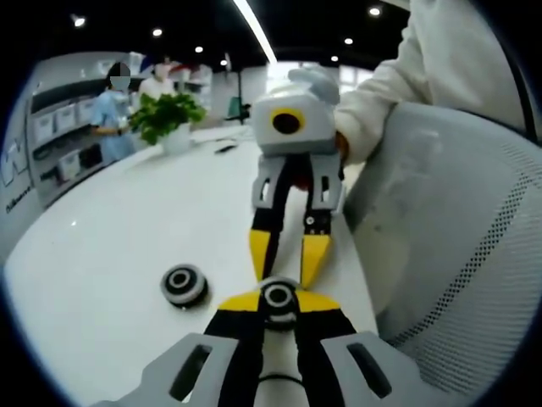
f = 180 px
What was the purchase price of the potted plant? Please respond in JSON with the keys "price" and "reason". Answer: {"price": null, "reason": "The price of the plant cannot be determined from the photo."}
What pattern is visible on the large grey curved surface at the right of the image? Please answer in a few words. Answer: Rows of small dark perforations.
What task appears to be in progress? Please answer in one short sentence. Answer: Two grippers with yellow-tipped jaws appear to be handling a small round part together above a white table.
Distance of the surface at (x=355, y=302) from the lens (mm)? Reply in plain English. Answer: Around 129 mm.
